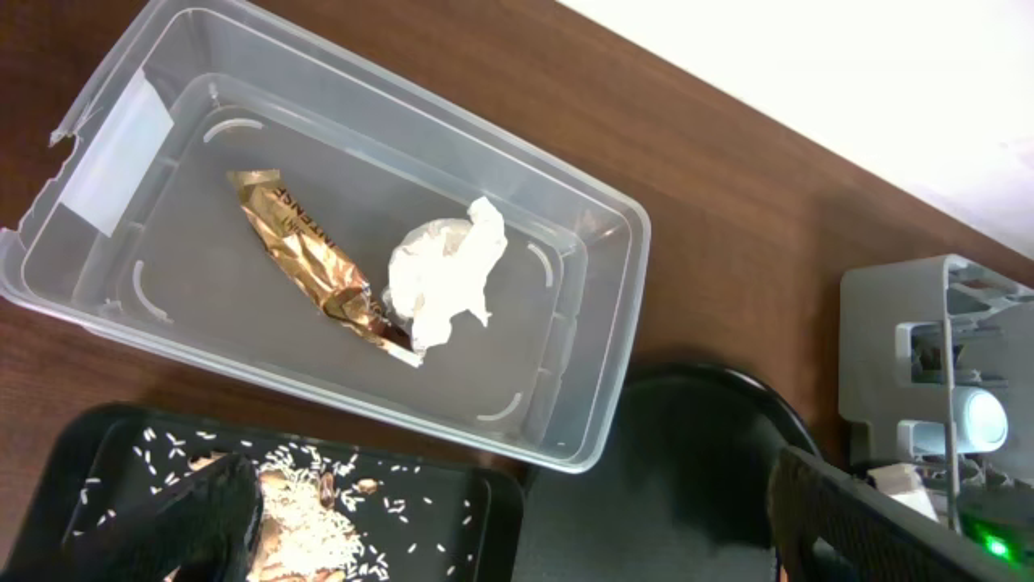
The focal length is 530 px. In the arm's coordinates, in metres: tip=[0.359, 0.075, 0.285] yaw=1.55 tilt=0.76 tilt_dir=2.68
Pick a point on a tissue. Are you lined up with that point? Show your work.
Tissue: at (446, 256)
Spot straight below the gripper: (353, 423)
Gap right in the picture: about 0.049 m
Gap up in the picture: about 0.113 m
Picture right, in the arm's axes = (cos(yaw), sin(yaw)) = (cos(1.55), sin(1.55)) = (0.021, 1.000)
Picture up, in the arm's axes = (-sin(yaw), cos(yaw)) = (-1.000, 0.021)
Move = gap right * picture right + gap up * picture up = 0.049 * (0.021, 1.000) + 0.113 * (-1.000, 0.021) = (-0.112, 0.051) m
Target = tip + move = (0.359, 0.075) + (-0.112, 0.051) = (0.247, 0.126) m
Length of the move = sqrt((-0.112)^2 + 0.051^2) = 0.123 m
Lined up (within 0.02 m)? 0.123 >= 0.02, so no
